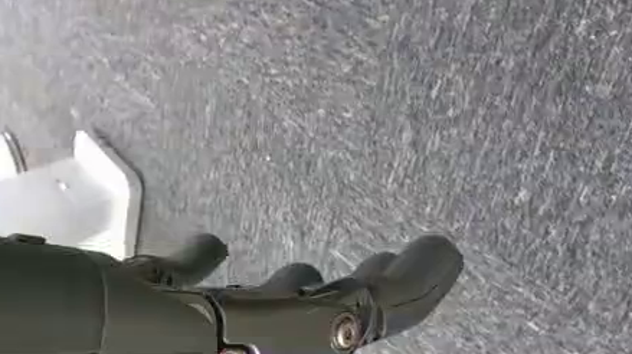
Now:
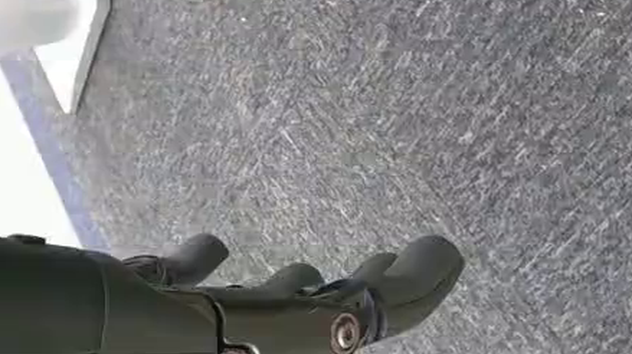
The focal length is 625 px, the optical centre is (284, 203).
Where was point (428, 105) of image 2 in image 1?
[472, 177]
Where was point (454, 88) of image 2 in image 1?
[492, 152]
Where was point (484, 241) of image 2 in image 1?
[579, 295]
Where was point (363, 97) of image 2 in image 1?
[404, 191]
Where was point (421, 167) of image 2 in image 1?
[485, 241]
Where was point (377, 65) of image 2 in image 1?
[409, 156]
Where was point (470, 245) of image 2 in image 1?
[565, 305]
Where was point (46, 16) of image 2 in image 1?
[85, 213]
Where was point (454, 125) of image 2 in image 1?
[505, 188]
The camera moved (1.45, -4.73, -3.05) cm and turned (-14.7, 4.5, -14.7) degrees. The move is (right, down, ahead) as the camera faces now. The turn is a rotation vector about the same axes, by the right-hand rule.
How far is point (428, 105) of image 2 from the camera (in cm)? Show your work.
Same point in image 1: (472, 177)
Lens distortion: small
Corrected for the turn = (472, 177) rotated by (14.7, -4.5, 14.7) degrees = (447, 59)
Disparity in y = 59 - 105 = -46 px
Pixels from centre = 59 - 203 = -144 px
Depth = (focal length * move down - pixels from centre * move ahead) / disparity = (625 * (-4.73) - (-144) * (-3.05)) / (-46) = (-2956.25 - 439.2) / (-46) = -3395.45 / (-46) = 73.8 cm
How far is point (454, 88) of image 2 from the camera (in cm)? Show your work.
Same point in image 1: (492, 152)
Lens distortion: small
Corrected for the turn = (492, 152) rotated by (14.7, -4.5, 14.7) degrees = (474, 39)
Disparity in y = 39 - 88 = -49 px
Pixels from centre = 39 - 203 = -164 px
Depth = (focal length * move down - pixels from centre * move ahead) / disparity = (625 * (-4.73) - (-164) * (-3.05)) / (-49) = (-2956.25 - 500.2) / (-49) = -3456.45 / (-49) = 70.5 cm
